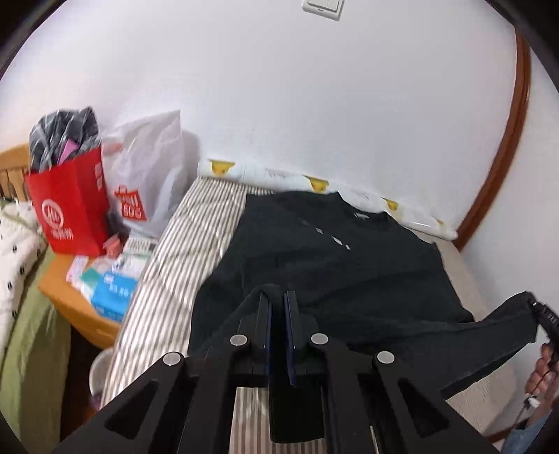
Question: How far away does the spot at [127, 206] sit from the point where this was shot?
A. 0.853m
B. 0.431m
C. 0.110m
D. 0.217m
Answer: B. 0.431m

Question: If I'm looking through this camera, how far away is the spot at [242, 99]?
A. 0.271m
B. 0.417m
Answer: B. 0.417m

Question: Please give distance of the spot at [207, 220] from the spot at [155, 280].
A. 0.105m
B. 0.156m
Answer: B. 0.156m

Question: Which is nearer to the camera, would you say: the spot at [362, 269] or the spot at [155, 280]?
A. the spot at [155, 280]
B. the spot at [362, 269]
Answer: A. the spot at [155, 280]

